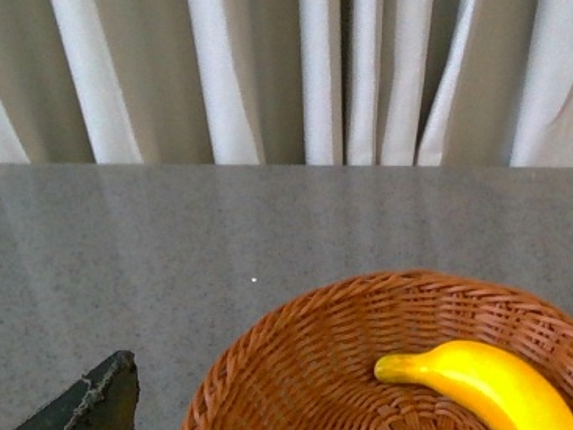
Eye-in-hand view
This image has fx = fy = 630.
the spot at (528,110) depth value ... 61 cm
closest between the spot at (227,133) and the spot at (102,413) ... the spot at (102,413)
more distant of the spot at (191,357) / the spot at (450,254) ... the spot at (450,254)
the spot at (227,133) → the spot at (450,254) length ... 29 cm
estimated depth of the spot at (453,410) ... 36 cm
